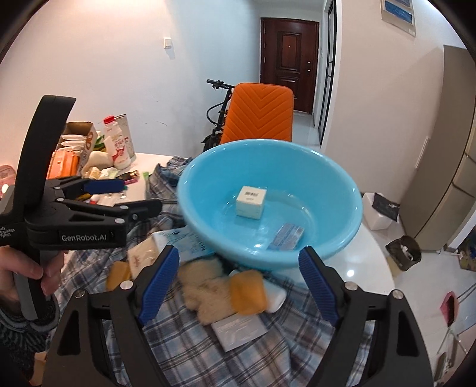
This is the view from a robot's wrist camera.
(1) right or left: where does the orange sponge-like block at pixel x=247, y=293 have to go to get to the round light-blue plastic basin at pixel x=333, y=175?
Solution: right
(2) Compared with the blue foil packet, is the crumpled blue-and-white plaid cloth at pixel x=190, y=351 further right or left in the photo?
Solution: left
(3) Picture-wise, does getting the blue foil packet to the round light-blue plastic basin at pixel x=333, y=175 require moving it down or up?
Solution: up
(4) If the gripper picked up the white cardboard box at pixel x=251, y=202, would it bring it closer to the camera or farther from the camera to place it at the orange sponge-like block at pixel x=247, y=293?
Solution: closer
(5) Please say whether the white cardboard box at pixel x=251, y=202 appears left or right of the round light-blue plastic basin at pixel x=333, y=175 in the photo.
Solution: left
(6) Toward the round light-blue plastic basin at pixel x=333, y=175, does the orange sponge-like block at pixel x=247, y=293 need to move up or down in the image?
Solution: up
